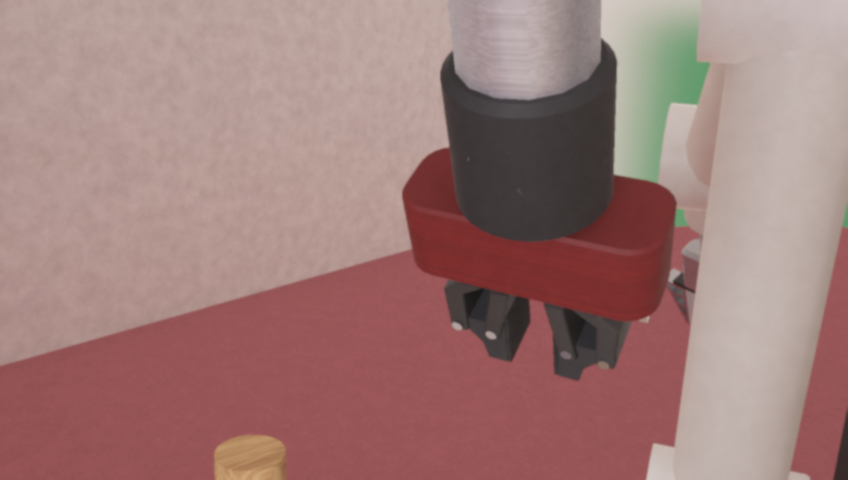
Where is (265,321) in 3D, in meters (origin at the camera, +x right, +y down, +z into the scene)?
(-0.704, 0.362, 3.772)

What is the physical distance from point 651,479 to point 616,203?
407 millimetres

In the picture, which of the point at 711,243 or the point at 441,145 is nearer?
the point at 711,243

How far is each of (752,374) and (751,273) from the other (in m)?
0.073

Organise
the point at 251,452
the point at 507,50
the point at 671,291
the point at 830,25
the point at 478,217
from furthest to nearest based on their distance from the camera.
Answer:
the point at 671,291 > the point at 830,25 > the point at 251,452 > the point at 478,217 > the point at 507,50

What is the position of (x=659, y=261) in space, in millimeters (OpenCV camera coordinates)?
(79, 7, 283)

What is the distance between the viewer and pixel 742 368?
550 millimetres

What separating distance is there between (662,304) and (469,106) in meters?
4.138

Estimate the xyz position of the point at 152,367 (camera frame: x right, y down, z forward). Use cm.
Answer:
(-104.6, 49.1, 327.0)

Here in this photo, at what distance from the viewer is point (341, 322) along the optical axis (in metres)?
3.798

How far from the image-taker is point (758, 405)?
559mm

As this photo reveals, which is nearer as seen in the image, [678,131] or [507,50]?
[507,50]

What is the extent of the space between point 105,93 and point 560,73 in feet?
11.056

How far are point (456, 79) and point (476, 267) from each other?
3.13 inches

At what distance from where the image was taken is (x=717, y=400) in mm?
571

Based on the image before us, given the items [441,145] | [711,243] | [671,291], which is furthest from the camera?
[441,145]

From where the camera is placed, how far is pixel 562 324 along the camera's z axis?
0.321 metres

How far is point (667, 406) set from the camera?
3134 millimetres

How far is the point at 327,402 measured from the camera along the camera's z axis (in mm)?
3051

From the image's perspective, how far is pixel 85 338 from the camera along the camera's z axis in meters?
3.475

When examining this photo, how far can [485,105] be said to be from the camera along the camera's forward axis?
0.823ft

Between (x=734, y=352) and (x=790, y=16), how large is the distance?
0.217 metres
